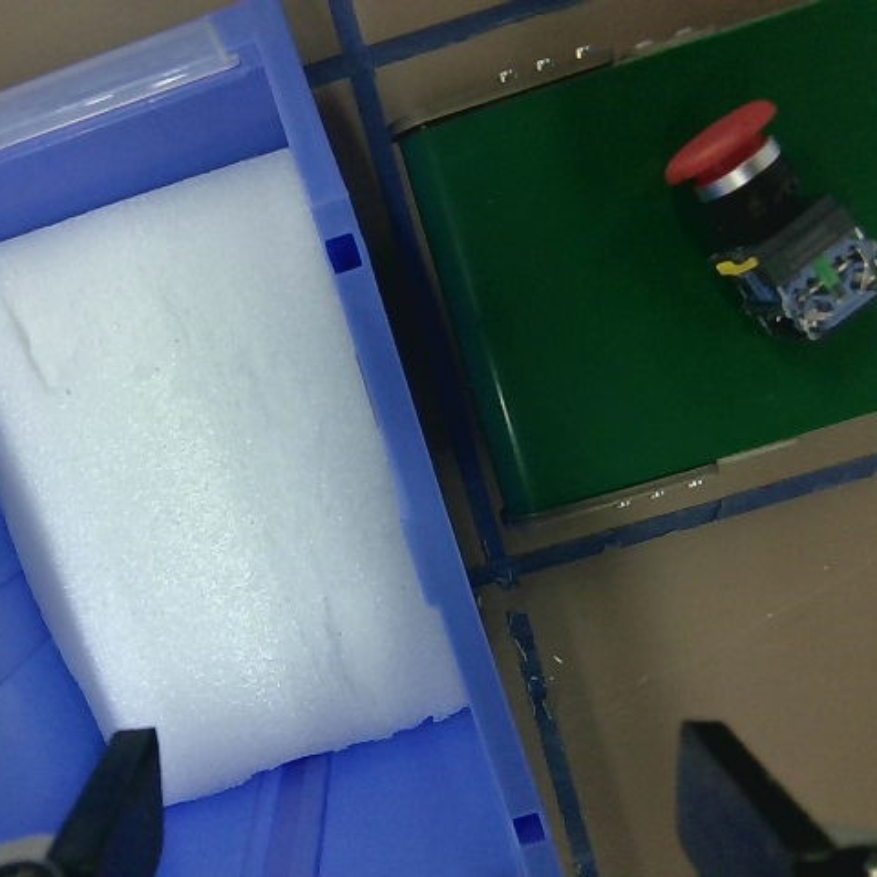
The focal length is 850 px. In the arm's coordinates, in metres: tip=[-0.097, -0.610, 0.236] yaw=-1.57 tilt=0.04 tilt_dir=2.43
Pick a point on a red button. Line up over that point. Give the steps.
Red button: pixel (733, 137)
Where the gripper would land: (389, 509)
Offset right in the image ≈ 0.112 m
Offset up in the image ≈ 0.139 m
Image right, in the arm's axes = (cos(yaw), sin(yaw)) = (cos(-1.57), sin(-1.57)) = (0.001, -1.000)
Image up, in the arm's axes = (-sin(yaw), cos(yaw)) = (1.000, 0.001)
Move = offset right · image right + offset up · image up = 0.112 · (0.001, -1.000) + 0.139 · (1.000, 0.001) = (0.139, -0.112) m
Target = tip + move = (-0.097, -0.610) + (0.139, -0.112) = (0.042, -0.722) m
Length of the move = √(0.139² + (-0.112)²) = 0.179 m
Lined up before moving (within 0.02 m)? 0.179 ≥ 0.02, so no
